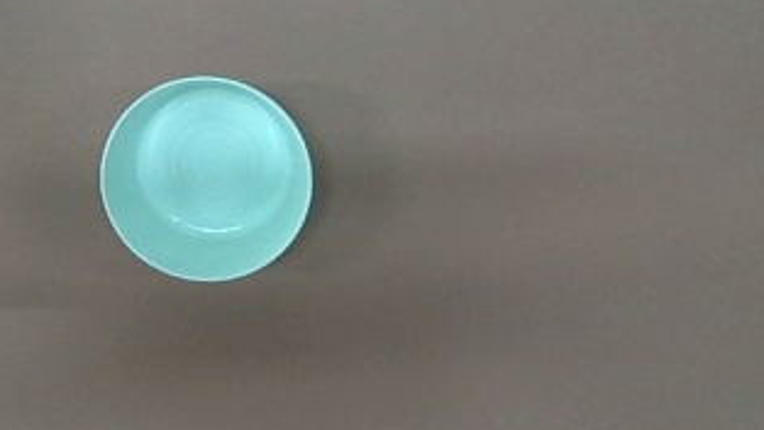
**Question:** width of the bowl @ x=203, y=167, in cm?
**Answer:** About 12.5 centimetres

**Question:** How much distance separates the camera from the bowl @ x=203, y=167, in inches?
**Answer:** About 23.2 inches

